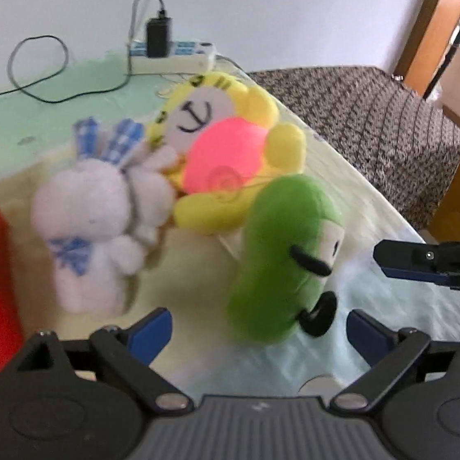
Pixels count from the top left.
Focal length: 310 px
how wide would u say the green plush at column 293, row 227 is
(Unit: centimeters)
5.9 cm
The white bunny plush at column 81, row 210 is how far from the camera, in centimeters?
17.4 cm
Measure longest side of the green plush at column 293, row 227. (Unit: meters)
0.116 m
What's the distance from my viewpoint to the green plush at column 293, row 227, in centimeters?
18.6 cm
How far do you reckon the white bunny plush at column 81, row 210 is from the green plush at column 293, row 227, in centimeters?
13.9 cm
